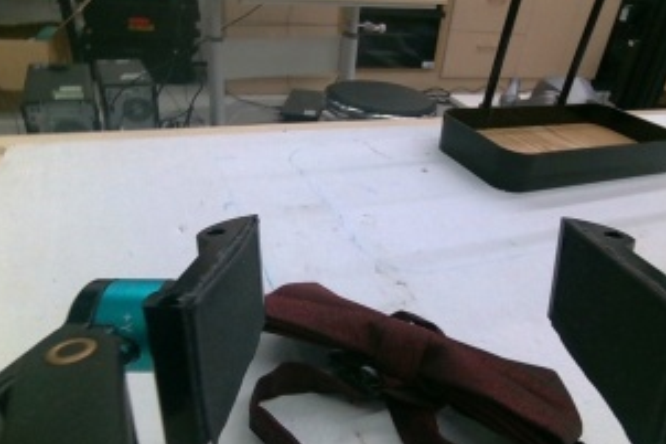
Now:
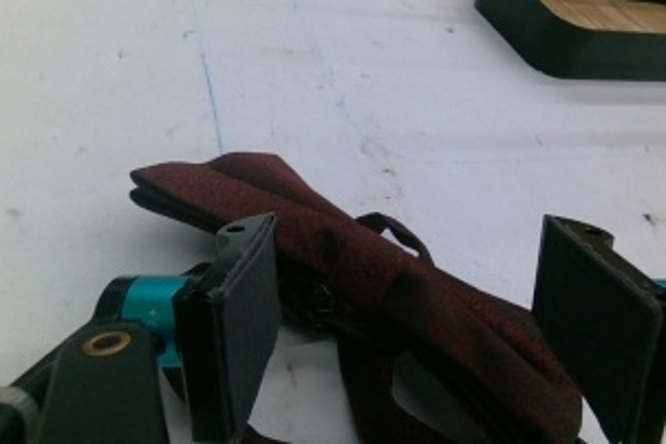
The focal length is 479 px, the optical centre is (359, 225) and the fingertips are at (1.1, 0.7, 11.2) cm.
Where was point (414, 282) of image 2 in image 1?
[439, 348]
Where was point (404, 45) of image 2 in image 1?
[392, 187]
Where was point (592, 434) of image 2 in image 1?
[616, 443]
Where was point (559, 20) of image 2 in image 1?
[505, 151]
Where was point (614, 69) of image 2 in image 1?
[560, 179]
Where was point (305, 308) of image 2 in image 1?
[361, 383]
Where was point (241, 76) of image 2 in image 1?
[274, 230]
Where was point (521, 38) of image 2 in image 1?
[481, 167]
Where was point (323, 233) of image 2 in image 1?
[367, 325]
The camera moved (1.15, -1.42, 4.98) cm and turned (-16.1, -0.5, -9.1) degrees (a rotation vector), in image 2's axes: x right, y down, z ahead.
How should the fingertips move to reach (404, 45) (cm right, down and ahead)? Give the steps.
Match in image 1: (392, 187)
Lens distortion: small, but the parallax is too slight for a reliable depth
Depth ≈ 25.5 cm
Right of the camera = (x - centre x) × depth / focal length = (404 - 359) × 25.5 / 479 = 2.4 cm
Down from the camera = (y - centre y) × depth / focal length = (45 - 225) × 25.5 / 479 = -9.6 cm
Offset = (right, down, depth) - fingertips = (2.4, -9.6, 25.5) - (1.1, 0.7, 11.2) = (1.3, -10.3, 14.3) cm
If I closed now, would that point be between the fingertips? no
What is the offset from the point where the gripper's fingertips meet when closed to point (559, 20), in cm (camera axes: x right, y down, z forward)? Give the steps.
Match in image 1: (505, 151)
Lens distortion: small
With the camera's turn undone = (505, 151) rotated by (16.1, 0.5, 9.1) degrees = (544, 31)
Disparity in x = 544 - 559 = -15 px
Pixels from centre = 544 - 359 = 185 px
Depth = (focal length × move right - pixels from centre × move ahead) / disparity = (479 × 1.15 - 185 × 4.98) / (-15) = (550.85 - 921.3) / (-15) = -370.45 / (-15) = 24.7 cm
Right of the camera ≈ 10.4 cm
Down from the camera ≈ -10.7 cm
Offset = (right, down, depth) - fingertips = (10.4, -10.7, 24.7) - (1.1, 0.7, 11.2) = (9.3, -11.4, 13.5) cm
If I closed now, would that point be between the fingertips? no
